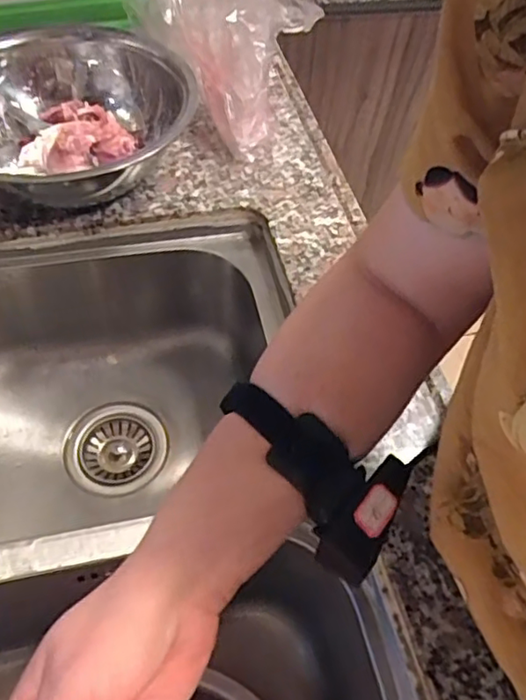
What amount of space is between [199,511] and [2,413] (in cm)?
44.4

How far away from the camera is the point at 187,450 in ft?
2.23

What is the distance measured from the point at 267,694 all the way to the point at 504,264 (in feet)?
1.65

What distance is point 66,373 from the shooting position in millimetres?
717

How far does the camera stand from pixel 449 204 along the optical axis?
27.3 cm

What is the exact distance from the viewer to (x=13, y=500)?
2.043ft

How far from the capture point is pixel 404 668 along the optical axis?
16.06 inches

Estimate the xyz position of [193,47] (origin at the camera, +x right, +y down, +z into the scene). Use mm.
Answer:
(-82, -358, 686)

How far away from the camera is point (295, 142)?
0.70 metres

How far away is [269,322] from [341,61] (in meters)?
0.82

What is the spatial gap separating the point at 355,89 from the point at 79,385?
2.953 feet

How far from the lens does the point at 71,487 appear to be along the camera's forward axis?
25.05 inches

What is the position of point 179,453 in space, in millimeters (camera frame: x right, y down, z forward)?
(-93, 115, 677)

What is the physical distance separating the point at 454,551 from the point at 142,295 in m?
0.47

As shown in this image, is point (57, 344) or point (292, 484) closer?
point (292, 484)

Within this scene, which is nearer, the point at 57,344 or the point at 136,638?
the point at 136,638

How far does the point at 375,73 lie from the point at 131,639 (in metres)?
1.22

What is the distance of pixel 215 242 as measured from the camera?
0.64m

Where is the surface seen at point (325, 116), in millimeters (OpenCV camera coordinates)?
(134, -507, 1269)

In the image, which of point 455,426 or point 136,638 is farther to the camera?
point 455,426

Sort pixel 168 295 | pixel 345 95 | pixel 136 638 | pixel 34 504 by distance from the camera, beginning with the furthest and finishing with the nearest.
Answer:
pixel 345 95
pixel 168 295
pixel 34 504
pixel 136 638

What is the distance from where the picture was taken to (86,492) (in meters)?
0.64

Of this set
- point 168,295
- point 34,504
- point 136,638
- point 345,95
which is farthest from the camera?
point 345,95
